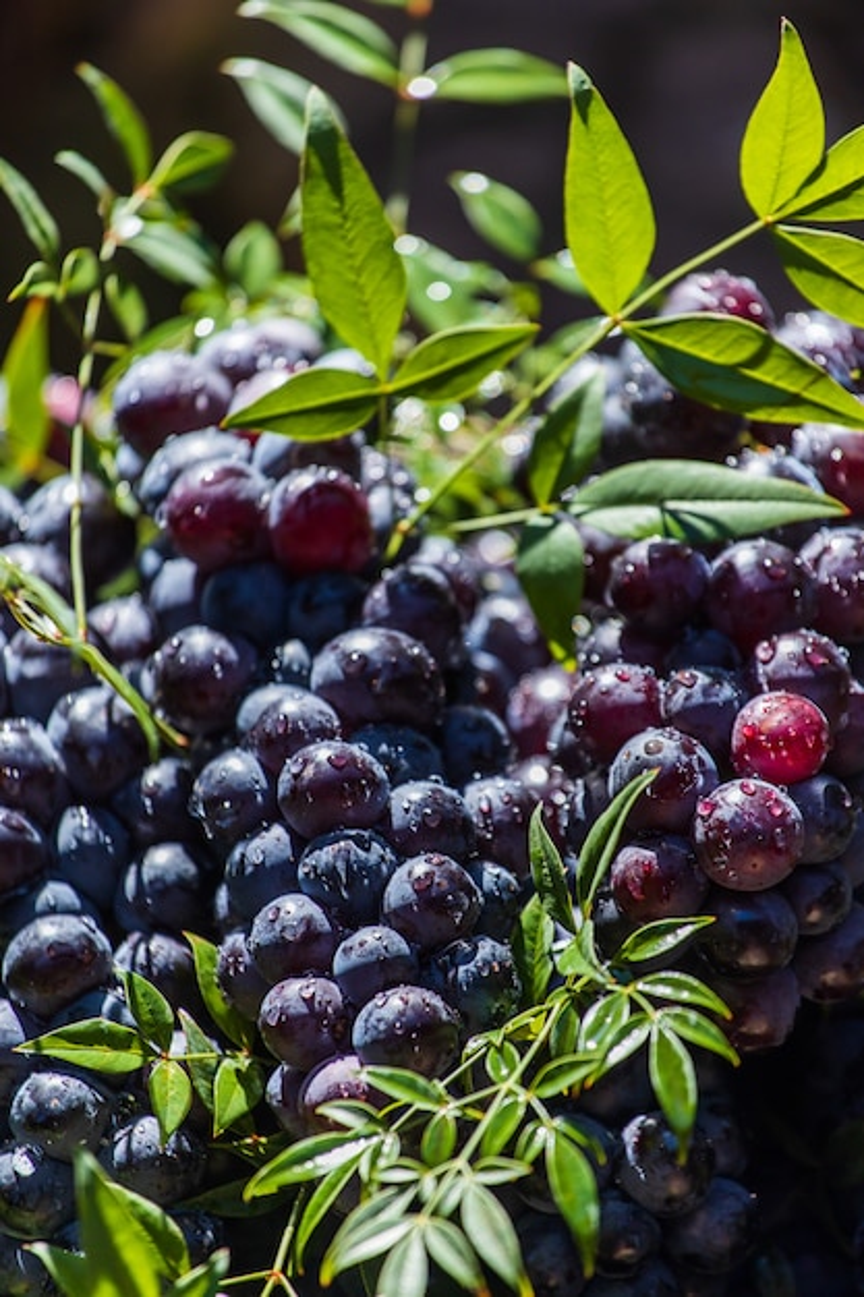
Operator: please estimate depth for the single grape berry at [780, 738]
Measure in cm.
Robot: About 33.9 cm.
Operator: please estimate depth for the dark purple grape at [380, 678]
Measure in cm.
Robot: About 35.3 cm.
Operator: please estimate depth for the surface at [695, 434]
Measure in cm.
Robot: About 38.3 cm.
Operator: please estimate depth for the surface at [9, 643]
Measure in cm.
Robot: About 38.2 cm.
